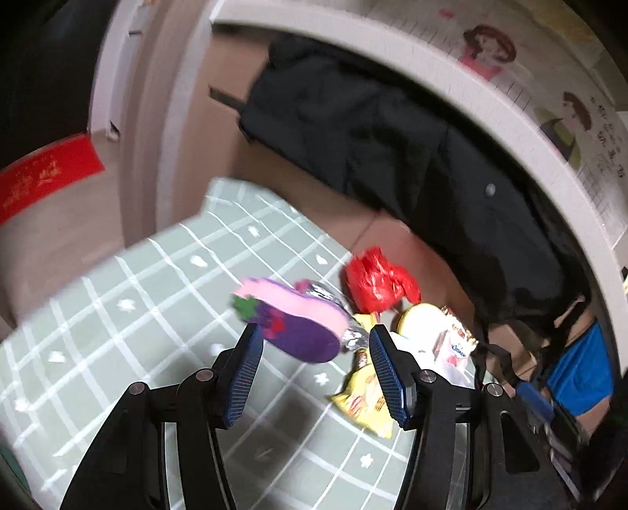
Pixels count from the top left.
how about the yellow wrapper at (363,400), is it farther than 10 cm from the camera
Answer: yes
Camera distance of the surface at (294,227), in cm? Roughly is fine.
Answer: 37
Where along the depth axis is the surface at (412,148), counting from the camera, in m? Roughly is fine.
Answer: 0.26
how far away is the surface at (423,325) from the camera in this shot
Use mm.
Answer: 299
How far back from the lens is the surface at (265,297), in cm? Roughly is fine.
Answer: 20
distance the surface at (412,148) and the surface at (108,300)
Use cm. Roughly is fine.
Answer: 38
